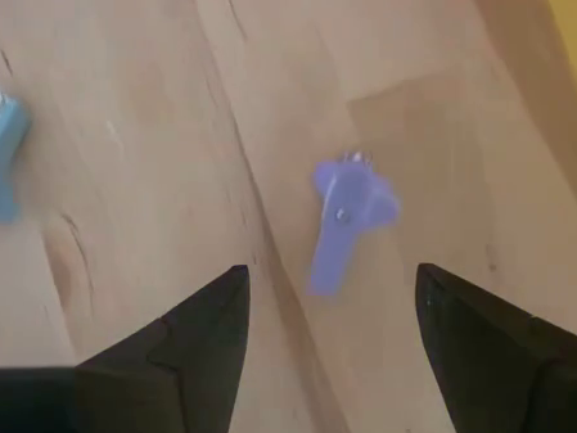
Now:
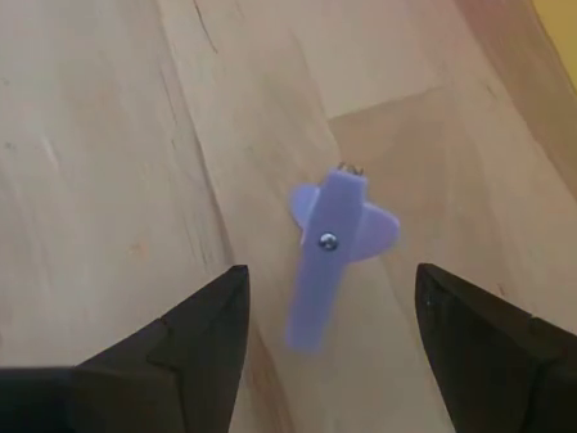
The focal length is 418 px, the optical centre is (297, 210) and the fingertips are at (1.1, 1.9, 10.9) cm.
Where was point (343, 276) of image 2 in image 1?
[356, 241]
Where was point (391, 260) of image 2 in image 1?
[397, 227]
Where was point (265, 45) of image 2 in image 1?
[291, 35]
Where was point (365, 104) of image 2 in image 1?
[379, 87]
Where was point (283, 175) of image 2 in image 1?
[307, 150]
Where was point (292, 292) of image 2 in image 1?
[315, 250]
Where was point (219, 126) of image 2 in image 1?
[252, 108]
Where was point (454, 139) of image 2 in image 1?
[457, 118]
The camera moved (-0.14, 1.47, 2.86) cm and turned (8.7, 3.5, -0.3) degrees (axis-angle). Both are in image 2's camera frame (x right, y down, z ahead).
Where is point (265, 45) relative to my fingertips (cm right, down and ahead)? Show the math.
In image 1: (291, 35)
Lens distortion: small
Without the rotation = (291, 35) rotated by (-8.7, -3.5, 0.3) degrees = (267, 105)
Parallax in y = 105 - 45 = 60 px
Pixels from centre = 105 - 210 = -105 px
Depth = (focal length * move down - pixels from centre * move ahead) / parallax = (418 * 1.47 - (-105) * 2.86) / 60 = (614.46 - (-300.3)) / 60 = 914.76 / 60 = 15.2 cm
Right of the camera = (x - centre x) * depth / focal length = (265 - 297) * 15.2 / 418 = -1.2 cm
Down from the camera = (y - centre y) * depth / focal length = (45 - 210) * 15.2 / 418 = -6.0 cm
Offset = (right, down, depth) - fingertips = (-1.2, -6.0, 15.2) - (1.1, 1.9, 10.9) = (-2.3, -7.9, 4.3) cm
Would closing now pinch that exact spot? no
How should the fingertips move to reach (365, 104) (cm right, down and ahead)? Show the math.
In image 1: (379, 87)
Lens distortion: small
Without the rotation = (379, 87) rotated by (-8.7, -3.5, 0.3) degrees = (351, 155)
Parallax in y = 155 - 104 = 51 px
Pixels from centre = 155 - 210 = -55 px
Depth = (focal length * move down - pixels from centre * move ahead) / parallax = (418 * 1.47 - (-55) * 2.86) / 51 = (614.46 - (-157.3)) / 51 = 771.76 / 51 = 15.1 cm
Right of the camera = (x - centre x) * depth / focal length = (365 - 297) * 15.1 / 418 = 2.5 cm
Down from the camera = (y - centre y) * depth / focal length = (104 - 210) * 15.1 / 418 = -3.8 cm
Offset = (right, down, depth) - fingertips = (2.5, -3.8, 15.1) - (1.1, 1.9, 10.9) = (1.4, -5.7, 4.2) cm
Would closing now pinch that exact spot? no
